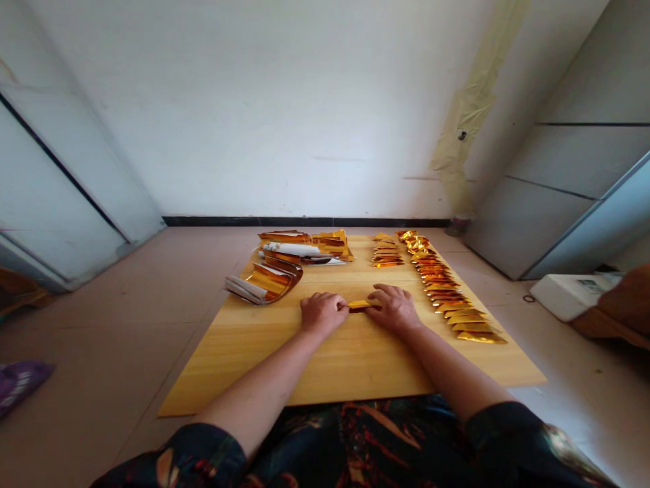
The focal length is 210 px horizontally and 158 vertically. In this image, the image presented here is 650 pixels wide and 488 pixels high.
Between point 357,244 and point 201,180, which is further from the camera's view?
point 201,180

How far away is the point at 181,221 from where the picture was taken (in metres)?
1.943

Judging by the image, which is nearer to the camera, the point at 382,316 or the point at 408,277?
the point at 382,316

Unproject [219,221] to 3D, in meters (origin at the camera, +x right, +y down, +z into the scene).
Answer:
(-0.856, -0.250, 1.895)

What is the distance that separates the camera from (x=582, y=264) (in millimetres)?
1176

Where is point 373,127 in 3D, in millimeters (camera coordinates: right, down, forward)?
(330, -1061, 1417)

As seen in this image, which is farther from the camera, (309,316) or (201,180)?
(201,180)

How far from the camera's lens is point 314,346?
0.357 meters

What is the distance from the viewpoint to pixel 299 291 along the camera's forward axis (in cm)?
53.5

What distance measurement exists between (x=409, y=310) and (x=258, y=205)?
161.9 cm

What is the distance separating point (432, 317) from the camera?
0.438 metres

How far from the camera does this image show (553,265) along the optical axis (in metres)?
1.141

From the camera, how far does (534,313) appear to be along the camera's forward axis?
1.021 meters

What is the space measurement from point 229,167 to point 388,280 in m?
1.534

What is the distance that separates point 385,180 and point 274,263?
1.460m

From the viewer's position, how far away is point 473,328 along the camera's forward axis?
405 millimetres

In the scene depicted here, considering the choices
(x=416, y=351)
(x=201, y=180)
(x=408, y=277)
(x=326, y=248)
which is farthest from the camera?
(x=201, y=180)

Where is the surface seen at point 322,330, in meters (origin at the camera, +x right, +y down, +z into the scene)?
(-0.003, 0.198, 0.374)

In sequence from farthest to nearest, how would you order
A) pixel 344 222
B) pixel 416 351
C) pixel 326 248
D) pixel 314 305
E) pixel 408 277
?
1. pixel 344 222
2. pixel 326 248
3. pixel 408 277
4. pixel 314 305
5. pixel 416 351

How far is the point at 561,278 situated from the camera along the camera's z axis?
98.1 cm

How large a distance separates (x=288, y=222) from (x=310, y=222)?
7.45 inches

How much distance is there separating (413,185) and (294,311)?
5.382ft

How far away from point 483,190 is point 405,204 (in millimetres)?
610
